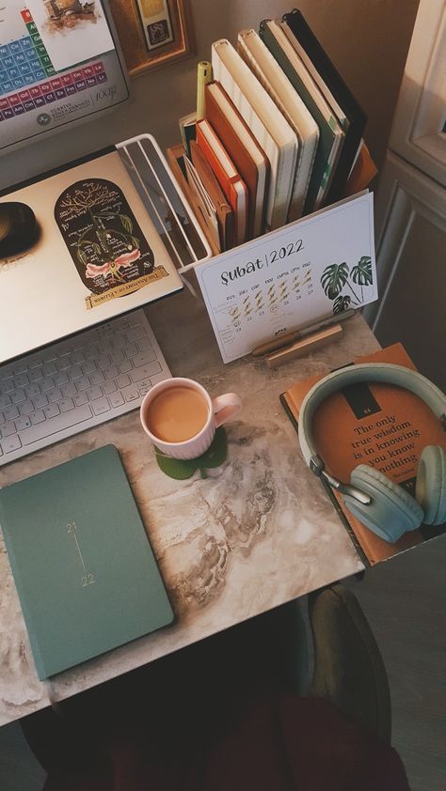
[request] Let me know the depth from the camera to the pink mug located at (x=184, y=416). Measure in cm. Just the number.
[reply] 87.1
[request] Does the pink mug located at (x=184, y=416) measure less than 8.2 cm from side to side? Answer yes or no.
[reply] no
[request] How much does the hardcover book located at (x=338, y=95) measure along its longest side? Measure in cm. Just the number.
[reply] 18.5
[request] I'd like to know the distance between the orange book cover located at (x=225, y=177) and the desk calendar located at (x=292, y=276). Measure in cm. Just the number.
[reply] 13.8
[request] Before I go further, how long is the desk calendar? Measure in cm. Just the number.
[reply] 19.8
